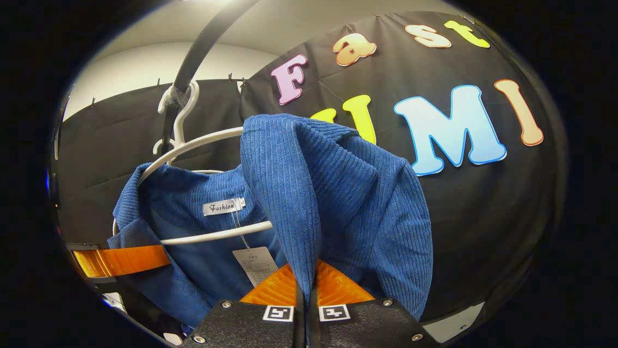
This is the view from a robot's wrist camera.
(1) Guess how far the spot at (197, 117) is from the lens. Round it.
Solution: 31 in.
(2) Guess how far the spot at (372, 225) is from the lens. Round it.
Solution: 5 in.
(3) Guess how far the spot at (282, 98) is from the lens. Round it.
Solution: 33 in.
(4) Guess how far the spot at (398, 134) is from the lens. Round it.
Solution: 21 in.
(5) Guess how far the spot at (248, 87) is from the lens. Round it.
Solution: 38 in.
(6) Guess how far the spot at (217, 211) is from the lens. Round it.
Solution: 7 in.
